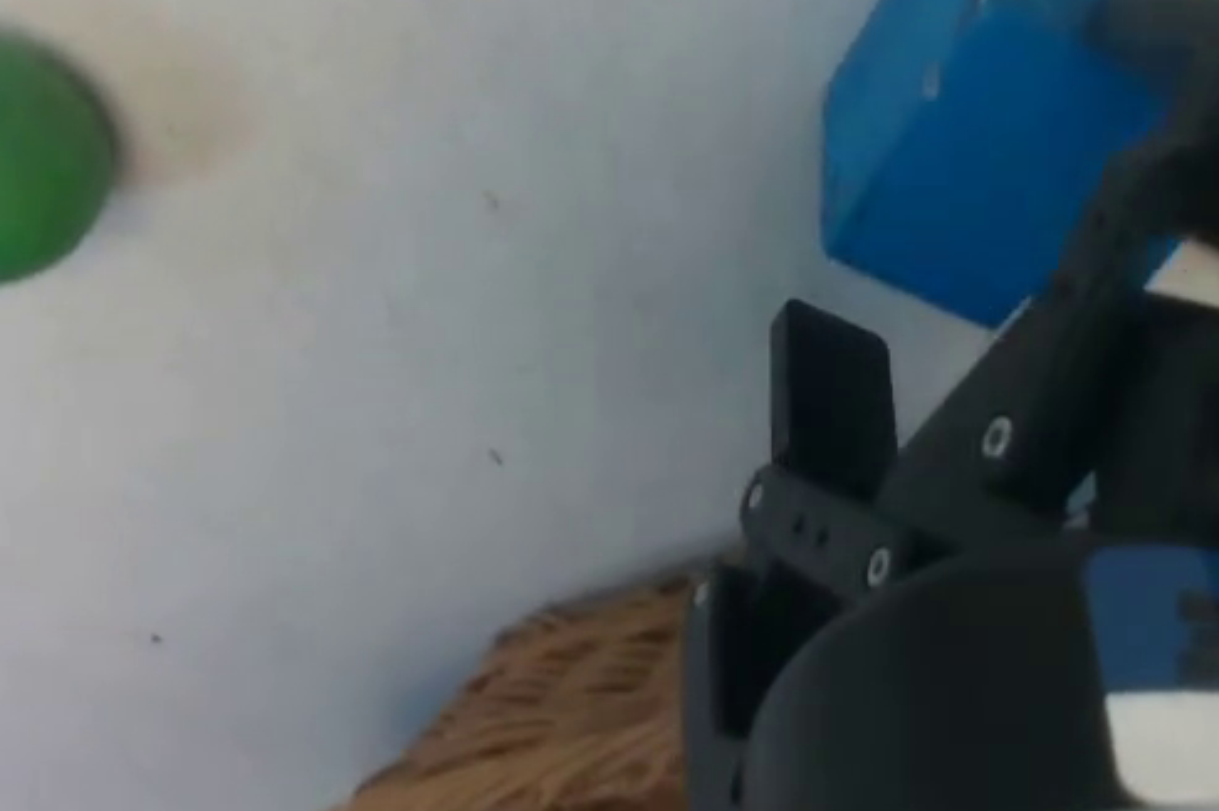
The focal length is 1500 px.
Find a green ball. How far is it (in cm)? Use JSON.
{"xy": [58, 137], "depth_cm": 25.4}
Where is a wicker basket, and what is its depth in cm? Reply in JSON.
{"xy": [540, 789], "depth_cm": 30.0}
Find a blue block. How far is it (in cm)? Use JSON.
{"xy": [975, 117], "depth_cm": 19.7}
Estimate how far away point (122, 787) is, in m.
0.42
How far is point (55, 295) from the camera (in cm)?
30.6
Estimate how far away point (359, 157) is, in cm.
28.2
